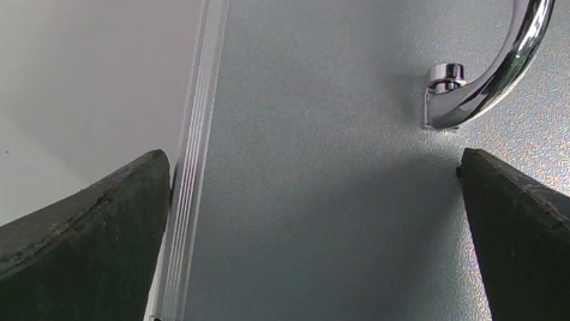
Query: In this picture, how far from the camera is the chrome handle at pixel (459,99)? Measure in cm. Tell me briefly.
Result: It's 14.1 centimetres away.
Query: Is the gripper pointing at the chrome handle at pixel (459,99) tightly enough, meaning within 2 centimetres? Return a boolean.
Result: False
